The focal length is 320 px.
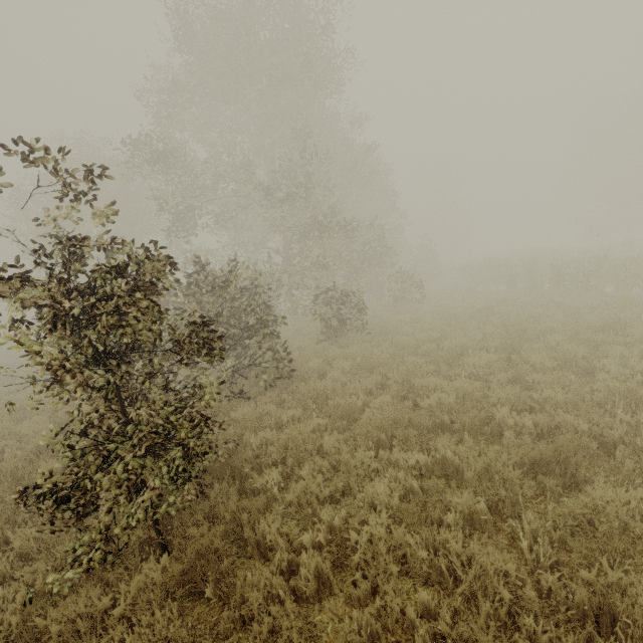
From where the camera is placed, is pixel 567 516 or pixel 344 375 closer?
pixel 567 516

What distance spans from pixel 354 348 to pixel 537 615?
827 cm

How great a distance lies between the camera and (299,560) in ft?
11.6

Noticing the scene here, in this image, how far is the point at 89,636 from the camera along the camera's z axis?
3025mm

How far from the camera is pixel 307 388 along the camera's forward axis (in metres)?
7.40

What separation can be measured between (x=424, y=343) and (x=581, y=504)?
722cm

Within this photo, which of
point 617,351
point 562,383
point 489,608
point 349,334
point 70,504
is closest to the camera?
point 489,608

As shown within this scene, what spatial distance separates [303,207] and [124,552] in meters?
13.5

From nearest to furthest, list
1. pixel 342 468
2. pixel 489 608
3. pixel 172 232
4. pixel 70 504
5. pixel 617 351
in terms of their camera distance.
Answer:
pixel 489 608, pixel 70 504, pixel 342 468, pixel 617 351, pixel 172 232

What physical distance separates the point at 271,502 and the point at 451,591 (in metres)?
2.42

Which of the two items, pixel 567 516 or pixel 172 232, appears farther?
pixel 172 232

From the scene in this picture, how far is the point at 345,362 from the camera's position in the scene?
9.04 meters

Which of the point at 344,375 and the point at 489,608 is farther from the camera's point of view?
the point at 344,375

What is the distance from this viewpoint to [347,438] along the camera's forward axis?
5582 mm

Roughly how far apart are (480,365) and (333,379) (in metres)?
3.65

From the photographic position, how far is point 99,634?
10.5 feet

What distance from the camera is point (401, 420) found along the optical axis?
5586mm

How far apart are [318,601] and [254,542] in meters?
0.95

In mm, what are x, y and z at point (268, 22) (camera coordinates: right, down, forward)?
(-2555, -14476, 15570)

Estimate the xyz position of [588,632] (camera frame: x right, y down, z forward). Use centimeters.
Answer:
(196, 228, 236)

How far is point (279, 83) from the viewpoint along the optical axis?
15.4 m
